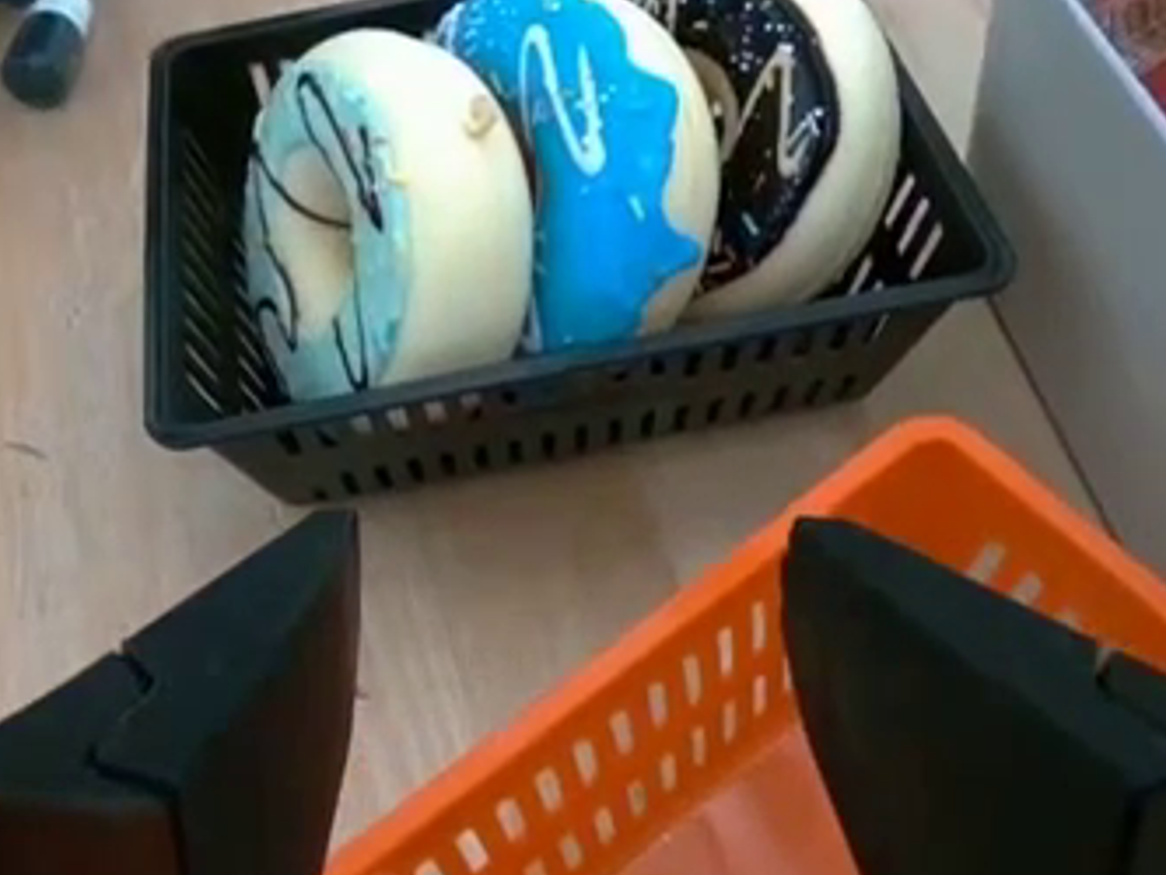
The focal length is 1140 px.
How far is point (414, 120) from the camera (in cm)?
19.6
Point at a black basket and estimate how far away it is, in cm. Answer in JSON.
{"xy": [547, 407], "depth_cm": 20.8}
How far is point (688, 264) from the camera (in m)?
0.202
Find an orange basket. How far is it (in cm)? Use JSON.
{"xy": [618, 848], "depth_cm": 18.5}
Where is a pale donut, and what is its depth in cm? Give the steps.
Pixel: (386, 201)
Opposite edges: (348, 32), (413, 376)
Apparent size = sqrt((413 - 348)**2 + (376 - 32)**2) = 350 px
Actual size ~ 6.5 cm
Depth = focal length * actual size / apparent size = 1140 * 6.5 / 350 = 21.2 cm
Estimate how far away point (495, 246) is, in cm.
19.6
